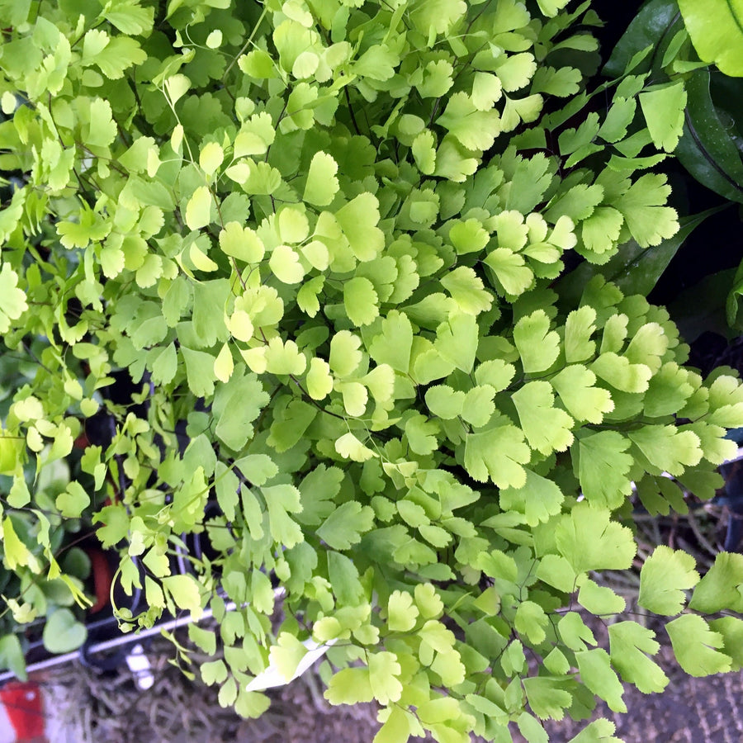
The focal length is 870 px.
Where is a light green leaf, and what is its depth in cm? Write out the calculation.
Pixel: (604, 467)
Edges: (599, 431), (610, 508)
Apparent size = √((610 - 599)² + (508 - 431)²) = 78 px
Actual size ≈ 2.0 cm
Distance from the camera = focal length × actual size / apparent size = 870 × 2.0 / 78 = 22.3 cm
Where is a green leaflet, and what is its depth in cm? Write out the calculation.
Pixel: (593, 540)
Edges: (556, 522), (633, 557)
Apparent size = √((633 - 556)² + (557 - 522)²) = 85 px
Actual size ≈ 2.1 cm
Distance from the camera = focal length × actual size / apparent size = 870 × 2.1 / 85 = 21.5 cm
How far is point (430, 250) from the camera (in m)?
0.23
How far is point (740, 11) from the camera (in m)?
0.20
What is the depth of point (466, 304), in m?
0.23
